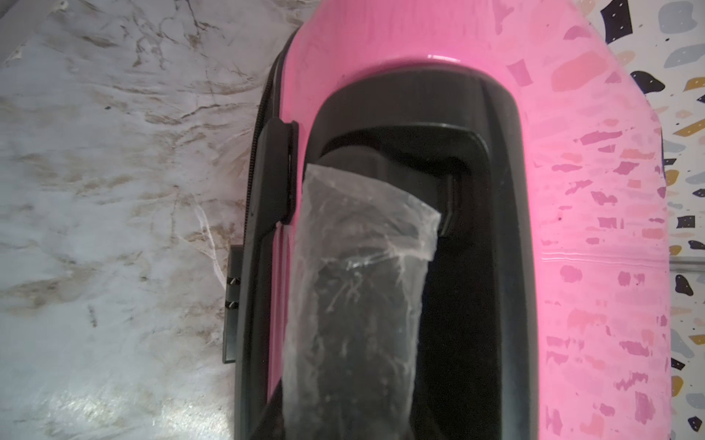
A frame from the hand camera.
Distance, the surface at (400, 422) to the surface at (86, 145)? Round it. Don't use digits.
Twenty-nine centimetres.
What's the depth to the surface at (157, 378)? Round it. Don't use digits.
Twenty-two centimetres.
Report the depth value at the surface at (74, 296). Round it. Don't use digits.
Twenty centimetres.
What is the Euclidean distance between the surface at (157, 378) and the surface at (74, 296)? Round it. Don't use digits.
Nine centimetres.
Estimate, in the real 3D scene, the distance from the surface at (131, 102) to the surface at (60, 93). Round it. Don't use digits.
Four centimetres.
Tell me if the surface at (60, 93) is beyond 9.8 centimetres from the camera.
Yes.
